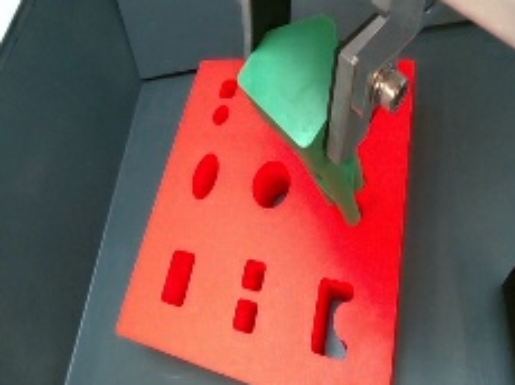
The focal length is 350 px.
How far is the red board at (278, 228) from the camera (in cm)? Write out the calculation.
Physical size ≈ 22.7 cm
Edges: (160, 192), (400, 265)
Size in pixels = √((400 - 160)² + (265 - 192)²) = 251 px
Depth = focal length × physical size / size in pixels = 350 × 22.7 / 251 = 31.7 cm
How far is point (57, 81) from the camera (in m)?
0.392
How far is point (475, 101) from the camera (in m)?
0.338
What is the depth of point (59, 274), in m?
0.369
